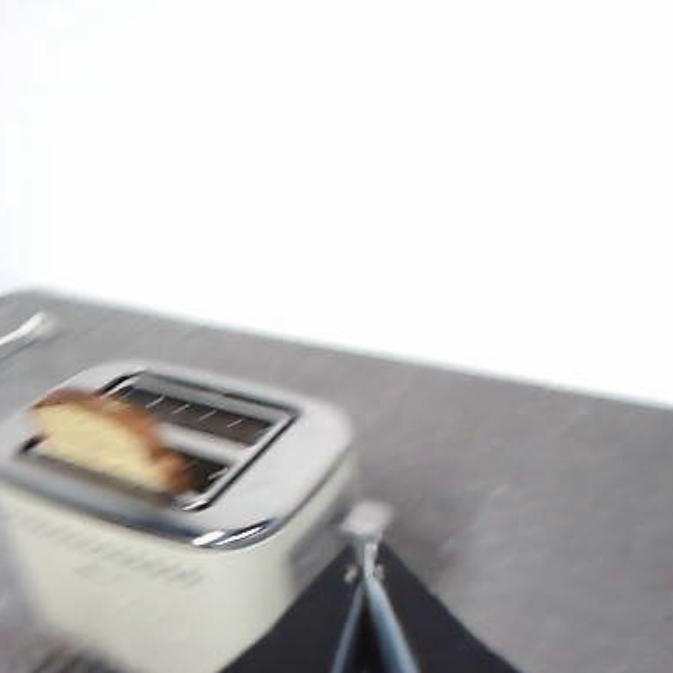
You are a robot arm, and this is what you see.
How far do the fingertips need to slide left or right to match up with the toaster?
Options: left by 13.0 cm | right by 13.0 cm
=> left by 13.0 cm
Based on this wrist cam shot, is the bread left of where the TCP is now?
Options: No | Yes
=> Yes
